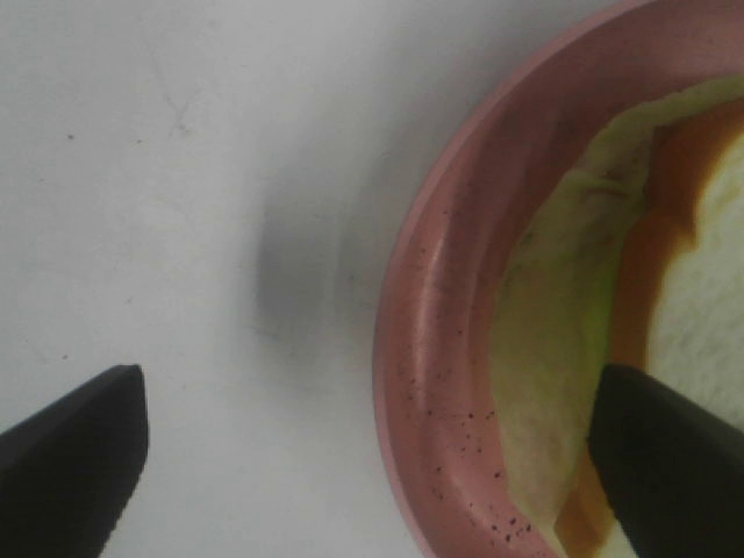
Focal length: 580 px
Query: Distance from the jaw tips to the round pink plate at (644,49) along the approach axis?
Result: 0.072 m.
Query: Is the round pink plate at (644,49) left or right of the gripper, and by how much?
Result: 0.078 m right.
